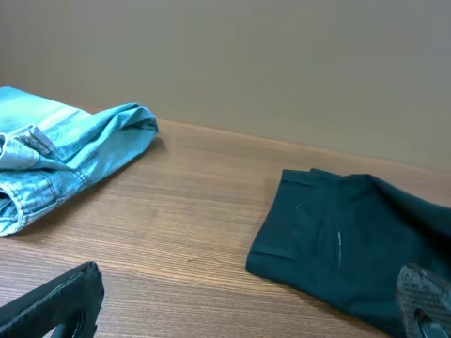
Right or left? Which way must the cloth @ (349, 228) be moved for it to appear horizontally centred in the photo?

left

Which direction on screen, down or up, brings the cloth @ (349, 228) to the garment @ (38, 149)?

up

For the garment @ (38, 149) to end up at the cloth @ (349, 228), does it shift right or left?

right

